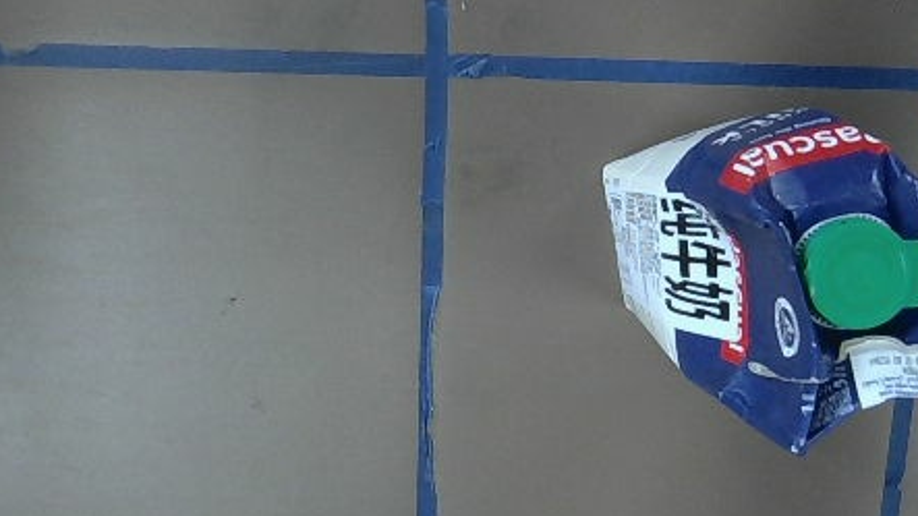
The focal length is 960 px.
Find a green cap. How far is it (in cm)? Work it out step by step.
Location: (863, 274)
Opposite edges: (849, 214), (886, 324)
Size in pixels = √((886 − 849)² + (324 − 214)²) = 116 px
Physical size ≈ 3.2 cm
Depth = focal length × physical size / size in pixels = 960 × 3.2 / 116 = 26.5 cm
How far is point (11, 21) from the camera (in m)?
0.412
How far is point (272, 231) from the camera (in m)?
0.438
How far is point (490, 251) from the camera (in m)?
0.447
